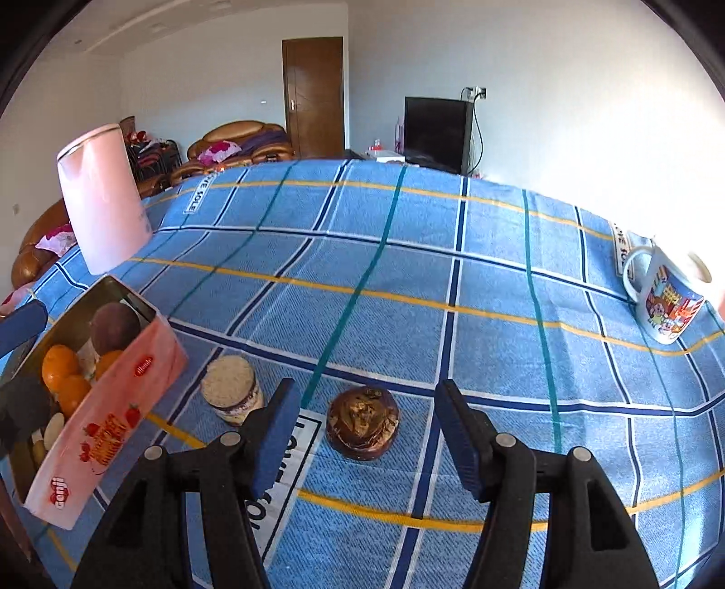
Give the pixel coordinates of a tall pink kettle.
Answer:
(102, 200)

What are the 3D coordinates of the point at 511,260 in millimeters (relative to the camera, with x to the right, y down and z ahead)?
(150, -53, 255)

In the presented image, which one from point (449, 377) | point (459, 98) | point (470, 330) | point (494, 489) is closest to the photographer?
point (494, 489)

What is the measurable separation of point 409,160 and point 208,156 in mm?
2403

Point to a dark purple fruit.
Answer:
(114, 326)

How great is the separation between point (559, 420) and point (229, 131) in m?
3.962

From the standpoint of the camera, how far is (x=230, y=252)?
0.927ft

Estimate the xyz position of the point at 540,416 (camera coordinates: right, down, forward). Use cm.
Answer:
(10.8, 6.4, 13.9)

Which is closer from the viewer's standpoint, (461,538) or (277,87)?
(461,538)

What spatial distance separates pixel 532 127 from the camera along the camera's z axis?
899 millimetres

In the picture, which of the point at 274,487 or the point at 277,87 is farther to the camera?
the point at 277,87

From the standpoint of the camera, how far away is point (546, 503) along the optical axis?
0.320 ft

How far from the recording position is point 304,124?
3353 mm

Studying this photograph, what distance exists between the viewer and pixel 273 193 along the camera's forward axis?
0.325m

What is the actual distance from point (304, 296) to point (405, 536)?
18.6 centimetres

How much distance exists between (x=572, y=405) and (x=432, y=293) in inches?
5.55

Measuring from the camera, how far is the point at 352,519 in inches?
4.18

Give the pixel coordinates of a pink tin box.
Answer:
(109,422)

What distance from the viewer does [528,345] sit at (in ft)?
0.596

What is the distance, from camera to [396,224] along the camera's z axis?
0.935 ft

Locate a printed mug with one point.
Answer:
[666,299]
